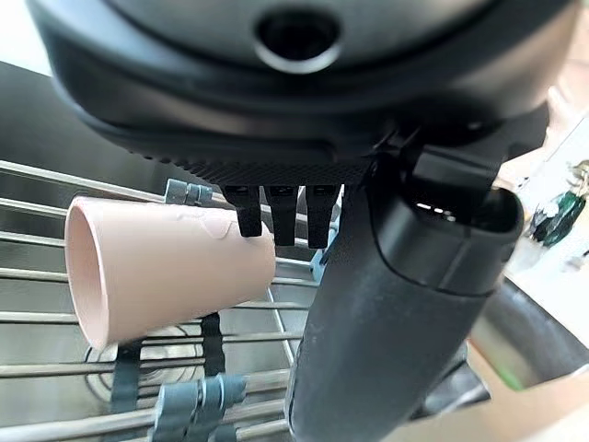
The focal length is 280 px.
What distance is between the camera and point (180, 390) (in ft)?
0.425

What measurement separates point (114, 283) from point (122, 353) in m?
0.067

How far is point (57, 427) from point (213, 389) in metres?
0.079

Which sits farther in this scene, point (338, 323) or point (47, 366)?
point (47, 366)

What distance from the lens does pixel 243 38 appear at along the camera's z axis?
39 millimetres

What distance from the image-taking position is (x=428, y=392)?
6.8cm

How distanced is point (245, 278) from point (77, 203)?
88 millimetres

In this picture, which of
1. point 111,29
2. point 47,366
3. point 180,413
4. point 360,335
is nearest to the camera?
point 111,29

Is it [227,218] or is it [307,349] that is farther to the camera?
[227,218]

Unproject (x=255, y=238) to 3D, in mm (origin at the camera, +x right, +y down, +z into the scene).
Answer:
(-32, 4, 171)

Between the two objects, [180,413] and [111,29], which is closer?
[111,29]

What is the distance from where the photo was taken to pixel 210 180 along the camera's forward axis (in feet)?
0.281

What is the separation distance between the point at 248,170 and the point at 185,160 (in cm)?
1.8

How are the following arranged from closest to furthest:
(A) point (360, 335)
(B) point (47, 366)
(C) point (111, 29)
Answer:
(C) point (111, 29) < (A) point (360, 335) < (B) point (47, 366)

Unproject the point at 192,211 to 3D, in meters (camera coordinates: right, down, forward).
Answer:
(-0.064, -0.012, 0.155)

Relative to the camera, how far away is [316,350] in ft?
0.238

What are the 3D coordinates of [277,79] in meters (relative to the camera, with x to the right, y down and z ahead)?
(-0.005, -0.024, 0.044)

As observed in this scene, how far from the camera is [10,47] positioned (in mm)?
274

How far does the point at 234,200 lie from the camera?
0.123 m

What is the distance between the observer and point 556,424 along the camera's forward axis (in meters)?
0.204

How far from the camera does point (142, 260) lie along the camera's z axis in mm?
125

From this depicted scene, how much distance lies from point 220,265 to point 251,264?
0.067 ft

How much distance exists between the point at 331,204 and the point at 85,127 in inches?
11.27
